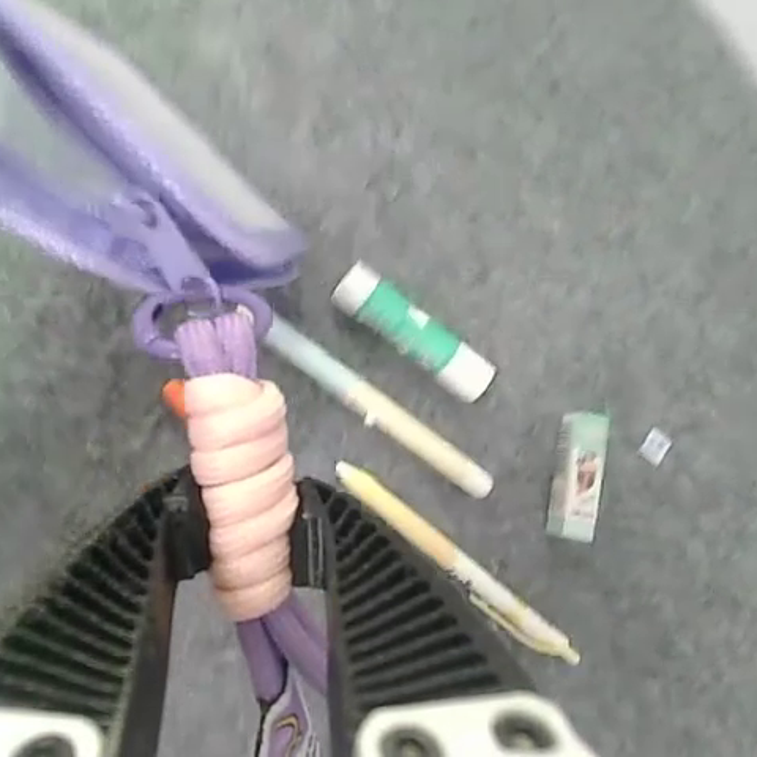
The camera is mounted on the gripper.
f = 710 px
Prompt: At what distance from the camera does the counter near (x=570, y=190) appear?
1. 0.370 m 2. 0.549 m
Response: 1.

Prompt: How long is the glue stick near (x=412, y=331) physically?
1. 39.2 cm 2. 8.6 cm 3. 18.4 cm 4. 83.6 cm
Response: 2.

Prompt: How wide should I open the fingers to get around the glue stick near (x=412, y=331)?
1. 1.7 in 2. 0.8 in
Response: 2.

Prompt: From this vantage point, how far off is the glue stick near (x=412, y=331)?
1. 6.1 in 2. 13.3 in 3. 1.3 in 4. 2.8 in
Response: 2.

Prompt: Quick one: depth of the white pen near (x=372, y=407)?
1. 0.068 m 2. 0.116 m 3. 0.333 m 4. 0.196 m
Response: 3.

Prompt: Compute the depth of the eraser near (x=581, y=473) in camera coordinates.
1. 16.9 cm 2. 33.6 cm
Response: 2.

